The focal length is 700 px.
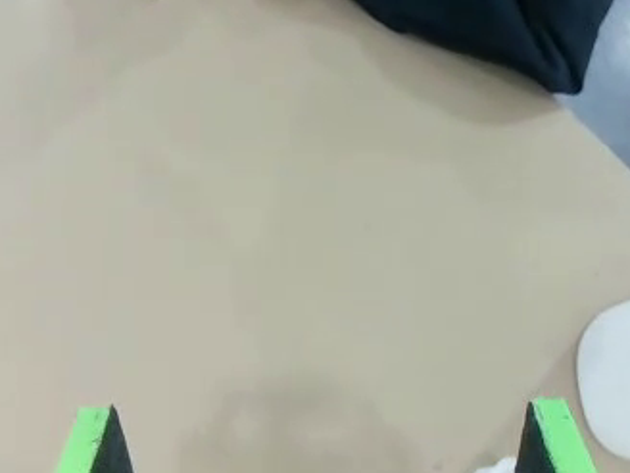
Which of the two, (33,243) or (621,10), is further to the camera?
(621,10)

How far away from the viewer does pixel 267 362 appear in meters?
0.516

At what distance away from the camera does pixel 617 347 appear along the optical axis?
0.459 metres

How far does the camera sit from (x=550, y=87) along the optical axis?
0.566 metres

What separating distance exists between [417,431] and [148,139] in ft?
1.023

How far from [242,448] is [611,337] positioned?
283mm

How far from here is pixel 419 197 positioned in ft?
1.817

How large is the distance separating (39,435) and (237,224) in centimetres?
22.5

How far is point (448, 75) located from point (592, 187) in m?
0.157

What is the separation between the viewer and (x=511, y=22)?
52.5 centimetres

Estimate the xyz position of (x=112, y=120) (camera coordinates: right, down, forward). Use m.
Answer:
(-0.168, -0.095, 0.557)

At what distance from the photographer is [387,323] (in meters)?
0.528

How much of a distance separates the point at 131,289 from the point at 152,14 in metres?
0.240

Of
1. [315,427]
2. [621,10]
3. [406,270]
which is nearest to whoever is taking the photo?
[315,427]

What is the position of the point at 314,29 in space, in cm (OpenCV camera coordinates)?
(-0.3, -17.8, 58.6)

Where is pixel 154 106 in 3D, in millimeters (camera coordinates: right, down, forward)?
(-133, -106, 561)

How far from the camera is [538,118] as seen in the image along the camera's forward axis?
579 mm

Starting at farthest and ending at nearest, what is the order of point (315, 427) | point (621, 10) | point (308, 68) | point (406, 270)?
point (621, 10) → point (308, 68) → point (406, 270) → point (315, 427)

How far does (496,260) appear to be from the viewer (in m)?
0.545

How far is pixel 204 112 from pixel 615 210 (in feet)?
1.168

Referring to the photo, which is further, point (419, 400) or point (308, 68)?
point (308, 68)

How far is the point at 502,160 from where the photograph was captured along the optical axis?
56.6 centimetres
